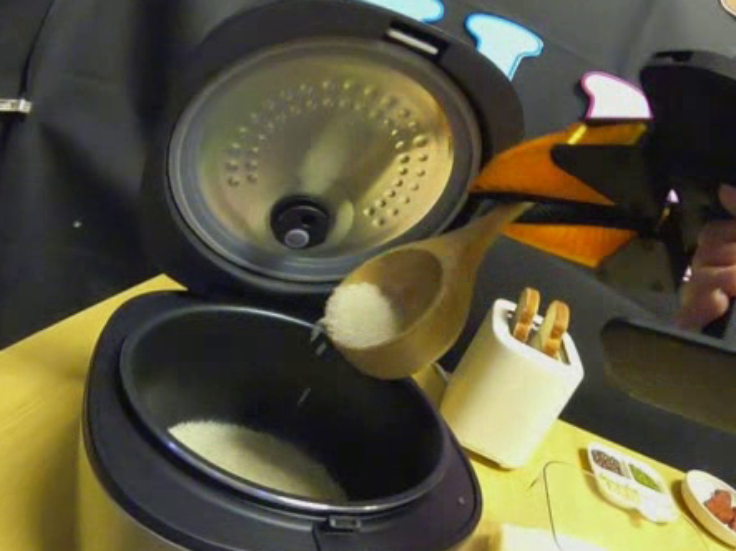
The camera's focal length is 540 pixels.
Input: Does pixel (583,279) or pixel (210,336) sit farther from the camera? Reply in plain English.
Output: Looks like pixel (583,279).
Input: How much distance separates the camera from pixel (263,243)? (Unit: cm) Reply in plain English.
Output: About 36.8 cm from the camera.
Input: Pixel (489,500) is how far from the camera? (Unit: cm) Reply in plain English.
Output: 51.3 cm, roughly.
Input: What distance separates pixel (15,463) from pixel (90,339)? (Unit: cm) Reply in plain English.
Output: My estimate is 23.7 cm.
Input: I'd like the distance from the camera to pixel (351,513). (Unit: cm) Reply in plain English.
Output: The depth is 21.0 cm.
